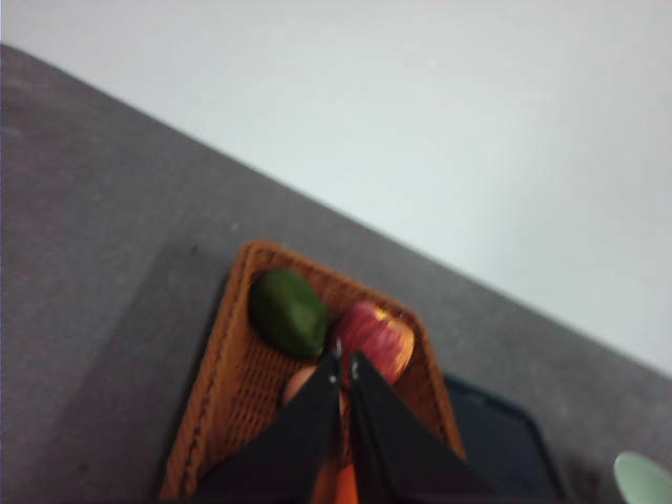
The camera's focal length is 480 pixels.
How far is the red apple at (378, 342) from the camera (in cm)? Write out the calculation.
True size ≈ 6.8 cm
Edge pixels: (332, 342), (413, 342)
Apparent size = 413 - 332 = 81 px
Depth = focal length · true size / apparent size = 480 · 6.8 / 81 = 40.3 cm
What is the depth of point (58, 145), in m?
0.499
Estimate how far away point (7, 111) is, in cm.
49.9
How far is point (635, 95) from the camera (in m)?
0.696
